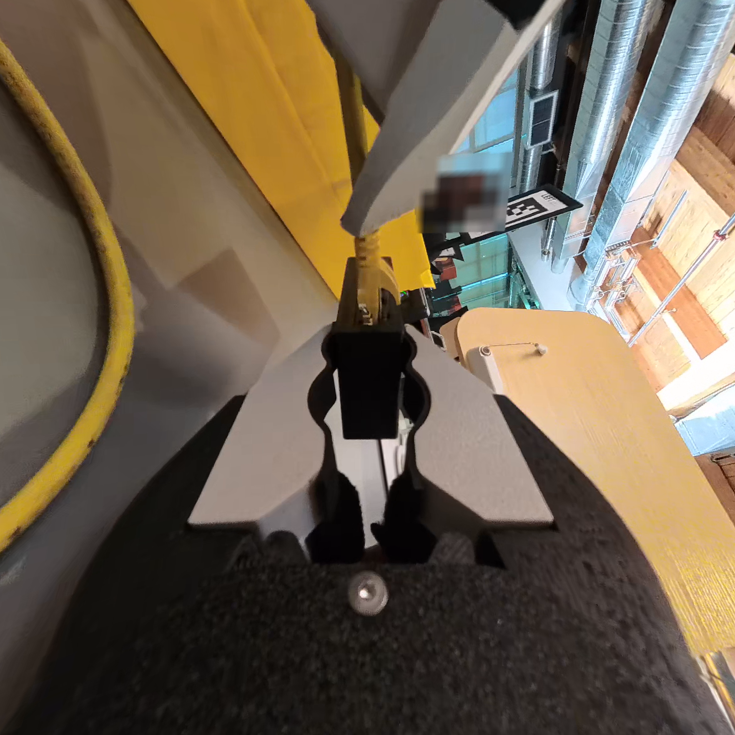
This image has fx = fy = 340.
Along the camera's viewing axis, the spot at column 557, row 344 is 39.8 cm out.
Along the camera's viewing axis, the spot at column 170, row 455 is 11.4 cm out.
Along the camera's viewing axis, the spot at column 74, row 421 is 9.0 cm out.
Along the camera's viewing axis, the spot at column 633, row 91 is 327.0 cm out.
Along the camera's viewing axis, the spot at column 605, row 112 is 313.3 cm out.
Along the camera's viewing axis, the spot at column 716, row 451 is 273.0 cm out.
